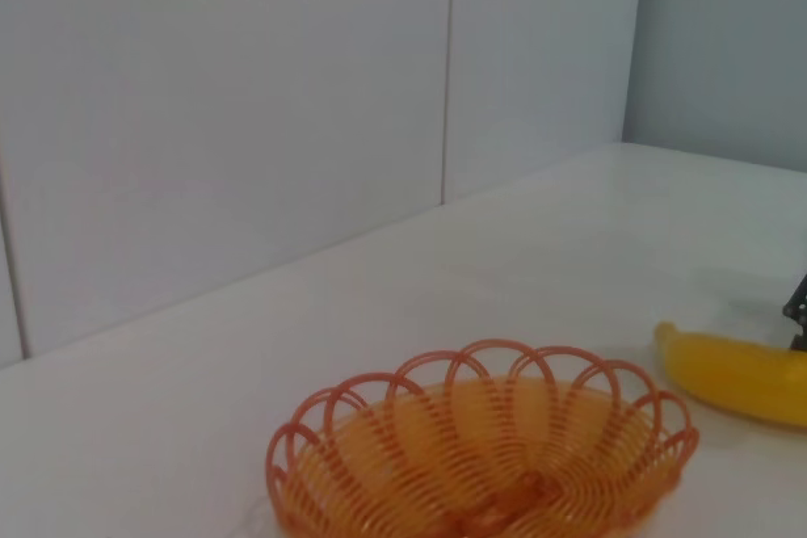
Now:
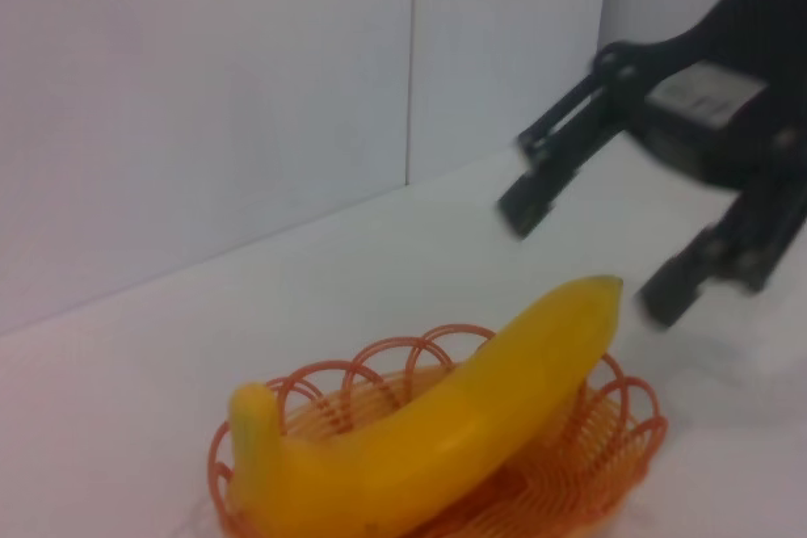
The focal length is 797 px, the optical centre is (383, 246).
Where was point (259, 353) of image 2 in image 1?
[304, 366]
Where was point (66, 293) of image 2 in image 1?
[122, 308]
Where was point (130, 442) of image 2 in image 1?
[186, 449]
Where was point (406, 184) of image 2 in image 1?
[442, 203]
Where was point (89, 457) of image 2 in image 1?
[149, 462]
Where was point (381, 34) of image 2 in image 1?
[418, 60]
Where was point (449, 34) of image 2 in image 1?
[484, 58]
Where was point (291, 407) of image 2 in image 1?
[339, 416]
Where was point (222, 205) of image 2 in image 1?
[267, 225]
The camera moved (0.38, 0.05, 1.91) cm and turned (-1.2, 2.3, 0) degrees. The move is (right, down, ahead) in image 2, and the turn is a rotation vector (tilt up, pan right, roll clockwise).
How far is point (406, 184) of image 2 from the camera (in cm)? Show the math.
Match in image 1: (442, 203)
Lens distortion: small
With the camera's turn undone = (442, 203) rotated by (1.2, -2.3, 0) degrees = (410, 186)
Disparity in x = 410 - 406 = 4 px, too small to triangulate
Depth by eye ~ 69.1 cm
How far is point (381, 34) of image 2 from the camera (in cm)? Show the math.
Match in image 1: (418, 60)
Lens distortion: small
With the camera's turn undone = (418, 60) rotated by (1.2, -2.3, 0) degrees = (386, 42)
Disparity in y = 42 - 34 = 8 px, too small to triangulate
Depth by eye ~ 60.8 cm
